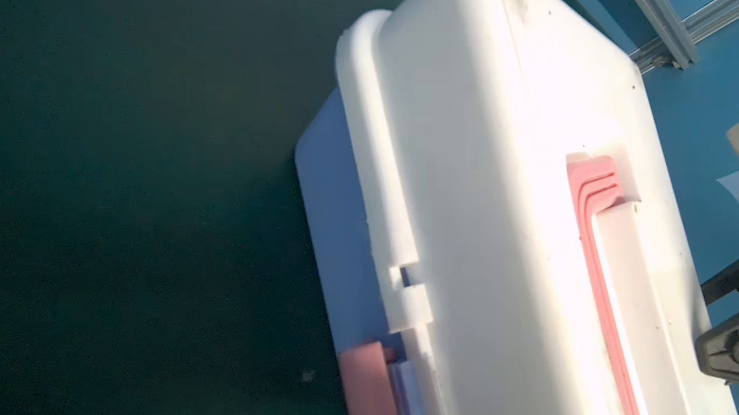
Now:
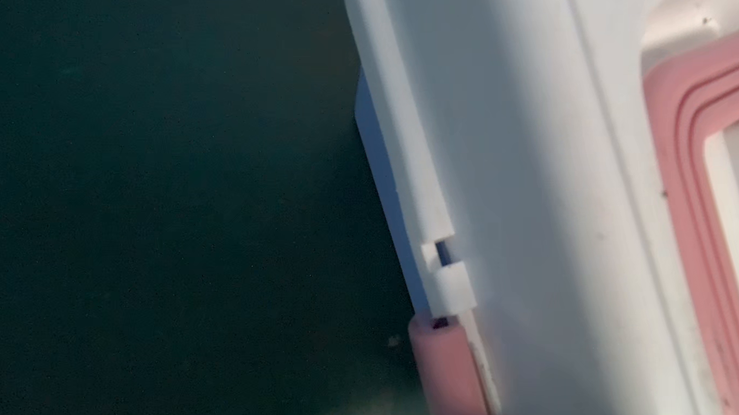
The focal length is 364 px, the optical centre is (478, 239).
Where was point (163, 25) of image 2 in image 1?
[98, 24]
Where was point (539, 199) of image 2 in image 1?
[501, 224]
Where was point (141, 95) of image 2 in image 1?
[54, 84]
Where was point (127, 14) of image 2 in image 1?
[55, 3]
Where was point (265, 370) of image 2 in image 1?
[155, 402]
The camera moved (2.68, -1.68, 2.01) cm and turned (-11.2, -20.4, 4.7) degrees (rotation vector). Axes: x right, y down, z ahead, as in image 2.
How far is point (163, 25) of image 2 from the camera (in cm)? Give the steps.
Match in image 1: (98, 24)
Lens distortion: small, but non-square pixels can throw off triangulation
Depth by eye ≈ 14.0 cm
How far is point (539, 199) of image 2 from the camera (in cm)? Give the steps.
Match in image 1: (501, 224)
Lens distortion: small
With the camera's turn undone = (501, 224) rotated by (11.2, 20.4, -4.7) degrees = (639, 138)
Disparity in x = 639 − 539 = 100 px
Pixels from centre = 639 − 478 = 161 px
Depth = (focal length × move right − pixels from centre × move ahead) / disparity = (364 × 2.68 − 161 × 2.01) / 100 = (975.52 − 323.61) / 100 = 651.91 / 100 = 6.5 cm
